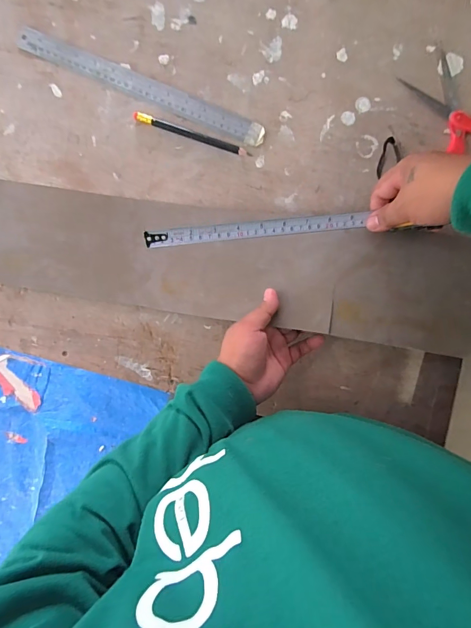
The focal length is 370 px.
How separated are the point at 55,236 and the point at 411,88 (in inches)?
19.15

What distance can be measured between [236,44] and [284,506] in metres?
0.509

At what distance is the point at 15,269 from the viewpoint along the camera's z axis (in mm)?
507

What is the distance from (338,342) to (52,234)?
0.405 m

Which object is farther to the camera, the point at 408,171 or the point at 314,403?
the point at 314,403

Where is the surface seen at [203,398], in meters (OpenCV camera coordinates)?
(-0.032, 0.085, 0.374)

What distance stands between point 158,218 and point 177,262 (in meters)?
0.064

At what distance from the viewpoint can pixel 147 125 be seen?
0.475 meters

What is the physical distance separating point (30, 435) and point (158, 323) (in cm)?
116.8

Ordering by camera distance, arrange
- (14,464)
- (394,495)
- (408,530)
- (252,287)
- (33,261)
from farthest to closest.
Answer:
(14,464), (33,261), (252,287), (394,495), (408,530)

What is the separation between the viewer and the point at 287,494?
24.5 centimetres

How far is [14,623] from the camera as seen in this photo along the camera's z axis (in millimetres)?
241

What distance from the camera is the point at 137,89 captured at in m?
0.475

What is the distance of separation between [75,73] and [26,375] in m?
1.133

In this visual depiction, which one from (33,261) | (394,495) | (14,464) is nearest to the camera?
(394,495)

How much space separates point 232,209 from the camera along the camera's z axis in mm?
486

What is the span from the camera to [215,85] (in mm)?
471

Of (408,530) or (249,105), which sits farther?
(249,105)

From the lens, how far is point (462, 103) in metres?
0.452

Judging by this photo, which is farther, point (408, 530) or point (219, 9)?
point (219, 9)

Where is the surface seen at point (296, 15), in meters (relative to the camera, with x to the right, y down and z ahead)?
(0.075, -0.365, 0.457)

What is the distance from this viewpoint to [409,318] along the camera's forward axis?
41.9 cm

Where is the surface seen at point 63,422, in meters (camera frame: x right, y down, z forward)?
(-0.616, 0.388, 1.339)
